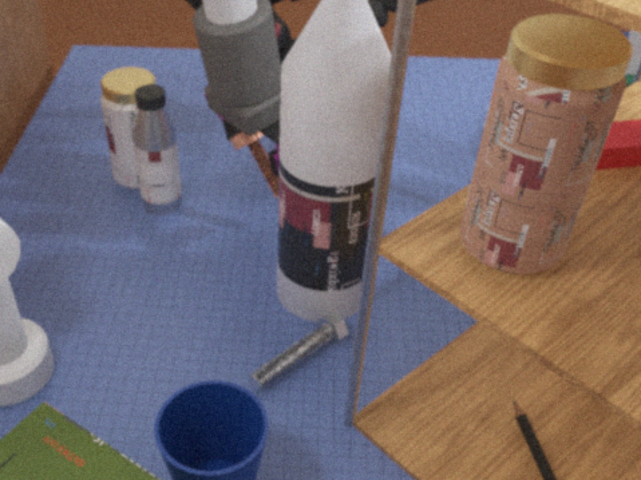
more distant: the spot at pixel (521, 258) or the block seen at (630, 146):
The block seen at (630, 146).
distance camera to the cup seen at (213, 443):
557 millimetres.
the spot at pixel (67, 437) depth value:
489 millimetres.
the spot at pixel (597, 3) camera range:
313 millimetres.
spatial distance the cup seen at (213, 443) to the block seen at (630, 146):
372 millimetres.
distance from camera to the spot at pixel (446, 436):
596 millimetres.
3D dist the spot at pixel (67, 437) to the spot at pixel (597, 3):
403 millimetres.
